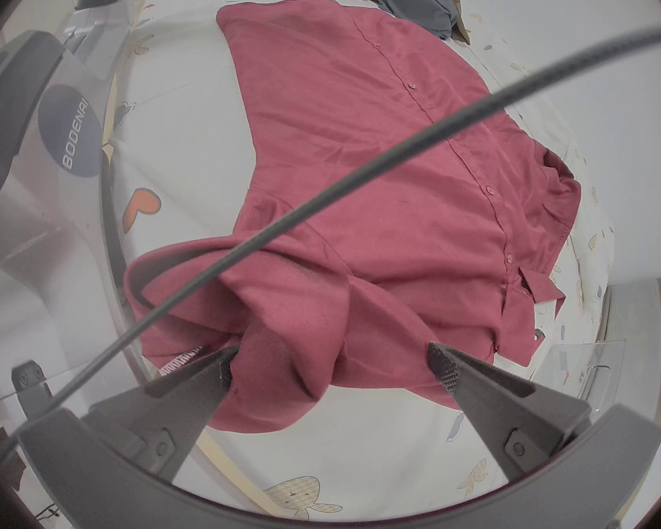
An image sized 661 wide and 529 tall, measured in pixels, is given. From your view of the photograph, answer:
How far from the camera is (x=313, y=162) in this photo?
14.9 centimetres

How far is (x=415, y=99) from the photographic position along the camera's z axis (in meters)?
0.205

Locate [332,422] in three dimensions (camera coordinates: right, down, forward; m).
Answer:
(0.000, 0.125, 0.138)

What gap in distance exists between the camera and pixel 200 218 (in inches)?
5.39

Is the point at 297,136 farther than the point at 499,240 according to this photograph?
No

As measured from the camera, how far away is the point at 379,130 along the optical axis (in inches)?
6.92

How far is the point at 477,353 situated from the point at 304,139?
0.852ft

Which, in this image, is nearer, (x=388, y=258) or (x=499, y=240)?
(x=388, y=258)

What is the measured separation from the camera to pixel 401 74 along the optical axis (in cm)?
20.7

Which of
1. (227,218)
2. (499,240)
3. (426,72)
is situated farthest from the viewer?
(426,72)

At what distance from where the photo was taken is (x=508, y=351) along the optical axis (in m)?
0.176

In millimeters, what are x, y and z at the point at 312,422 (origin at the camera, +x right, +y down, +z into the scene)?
(-15, 122, 135)

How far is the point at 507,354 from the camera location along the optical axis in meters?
0.176

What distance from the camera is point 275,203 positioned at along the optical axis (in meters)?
0.135

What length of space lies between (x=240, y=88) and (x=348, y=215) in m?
0.173

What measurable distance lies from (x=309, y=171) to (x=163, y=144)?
14.1 cm

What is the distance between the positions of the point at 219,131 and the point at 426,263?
0.211 meters

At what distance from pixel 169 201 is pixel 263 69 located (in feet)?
0.537

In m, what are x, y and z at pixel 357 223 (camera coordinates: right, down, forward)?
(0.020, -0.030, 0.146)

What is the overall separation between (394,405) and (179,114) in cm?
33.3

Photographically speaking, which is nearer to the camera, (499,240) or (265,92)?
(265,92)

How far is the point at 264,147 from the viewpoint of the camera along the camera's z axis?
0.147m

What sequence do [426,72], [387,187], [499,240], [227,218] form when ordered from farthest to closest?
[426,72]
[499,240]
[387,187]
[227,218]
